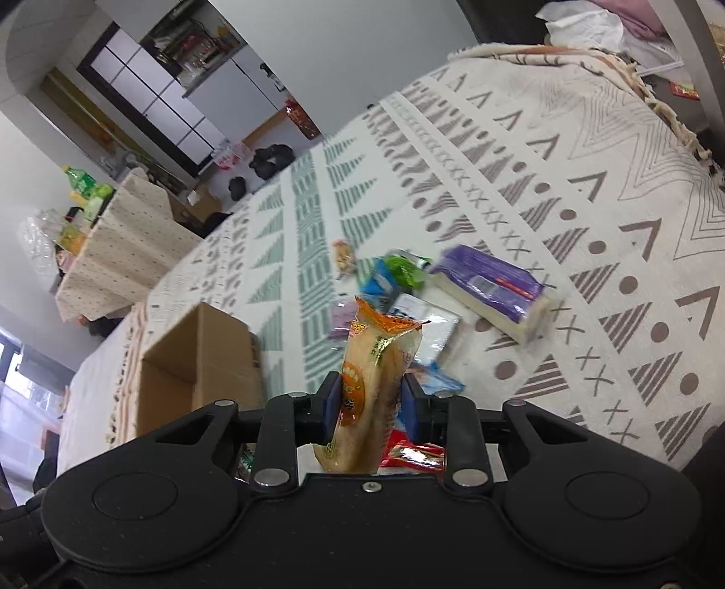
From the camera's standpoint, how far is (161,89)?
7.242ft

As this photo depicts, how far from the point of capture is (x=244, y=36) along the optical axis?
1.040m

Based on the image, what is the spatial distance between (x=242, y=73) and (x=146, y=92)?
1.138 metres

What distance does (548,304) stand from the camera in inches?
8.72

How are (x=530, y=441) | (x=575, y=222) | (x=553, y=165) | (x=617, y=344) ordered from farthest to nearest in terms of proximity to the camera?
1. (x=553, y=165)
2. (x=575, y=222)
3. (x=617, y=344)
4. (x=530, y=441)

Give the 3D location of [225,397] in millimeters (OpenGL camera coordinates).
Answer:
(-136, -94, -285)

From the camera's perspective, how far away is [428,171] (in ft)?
1.319

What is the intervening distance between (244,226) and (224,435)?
624 mm

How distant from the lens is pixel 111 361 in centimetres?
75.1

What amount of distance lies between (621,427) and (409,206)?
318mm

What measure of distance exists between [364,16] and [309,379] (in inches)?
58.41

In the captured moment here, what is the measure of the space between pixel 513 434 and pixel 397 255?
0.272 meters

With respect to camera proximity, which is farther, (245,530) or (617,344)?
(617,344)

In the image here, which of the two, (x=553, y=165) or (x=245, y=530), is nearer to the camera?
(x=245, y=530)

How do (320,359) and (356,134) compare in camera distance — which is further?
(356,134)

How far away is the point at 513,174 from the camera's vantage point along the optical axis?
32.1 centimetres

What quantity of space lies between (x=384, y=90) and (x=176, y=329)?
147.2 cm

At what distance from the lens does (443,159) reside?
1.304ft

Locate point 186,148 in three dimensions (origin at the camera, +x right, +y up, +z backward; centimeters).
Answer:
(-183.7, 147.3, -275.3)

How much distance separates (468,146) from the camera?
1.257 ft

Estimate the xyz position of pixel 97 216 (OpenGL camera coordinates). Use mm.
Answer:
(-843, 247, -761)

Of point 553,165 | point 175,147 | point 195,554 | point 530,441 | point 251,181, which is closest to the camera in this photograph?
point 195,554

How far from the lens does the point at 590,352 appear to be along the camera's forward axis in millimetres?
203
